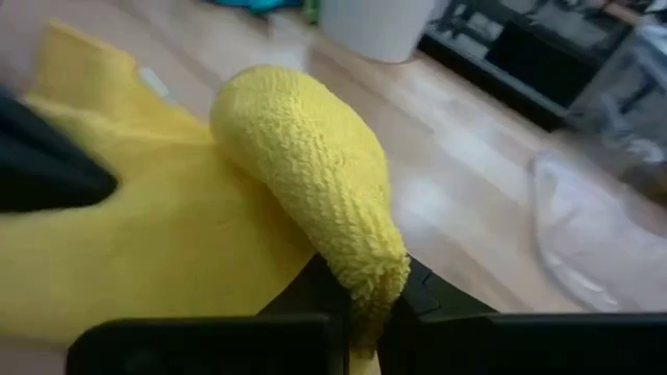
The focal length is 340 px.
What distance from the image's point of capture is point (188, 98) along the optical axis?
0.189 m

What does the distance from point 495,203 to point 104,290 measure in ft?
0.677

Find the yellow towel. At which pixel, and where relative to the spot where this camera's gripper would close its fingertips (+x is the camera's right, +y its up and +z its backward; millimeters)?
(367, 273), offset (-3, 0, 37)

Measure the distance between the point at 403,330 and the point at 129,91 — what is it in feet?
0.486

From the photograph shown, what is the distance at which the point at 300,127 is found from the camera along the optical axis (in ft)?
0.288

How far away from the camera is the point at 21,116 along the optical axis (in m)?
0.108

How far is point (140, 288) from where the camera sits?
0.104 metres

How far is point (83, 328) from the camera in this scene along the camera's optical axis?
0.098m

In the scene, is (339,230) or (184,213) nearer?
(339,230)

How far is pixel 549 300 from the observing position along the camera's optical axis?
17.1cm

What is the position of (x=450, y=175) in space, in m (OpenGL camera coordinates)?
(0.077, 0.007, -0.219)

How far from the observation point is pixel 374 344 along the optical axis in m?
0.080

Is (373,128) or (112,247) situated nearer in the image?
(112,247)

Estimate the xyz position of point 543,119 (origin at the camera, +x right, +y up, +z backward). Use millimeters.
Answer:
(201, 63, -319)

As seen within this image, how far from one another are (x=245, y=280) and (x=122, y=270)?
3.8cm

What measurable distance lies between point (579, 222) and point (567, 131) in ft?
0.401

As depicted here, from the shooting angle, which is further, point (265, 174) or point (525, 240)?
point (525, 240)

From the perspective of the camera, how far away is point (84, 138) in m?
0.130
